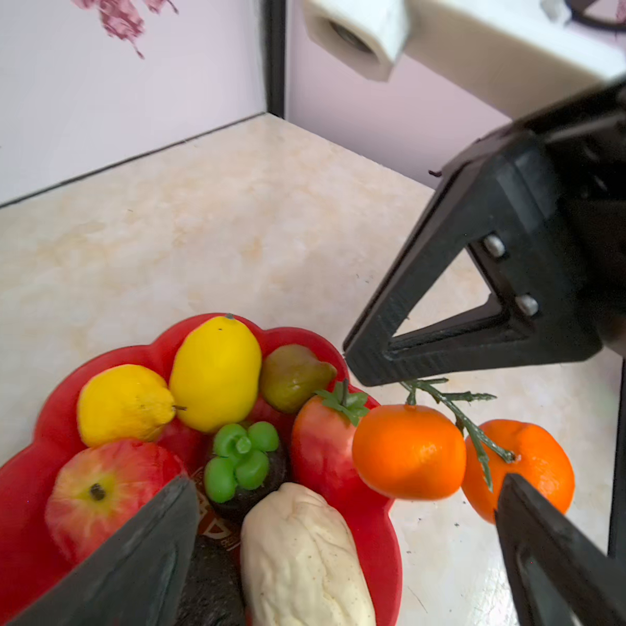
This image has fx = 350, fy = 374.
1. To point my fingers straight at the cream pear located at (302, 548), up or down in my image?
down
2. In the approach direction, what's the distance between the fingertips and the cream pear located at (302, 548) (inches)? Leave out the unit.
1.9
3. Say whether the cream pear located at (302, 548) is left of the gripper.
Yep.
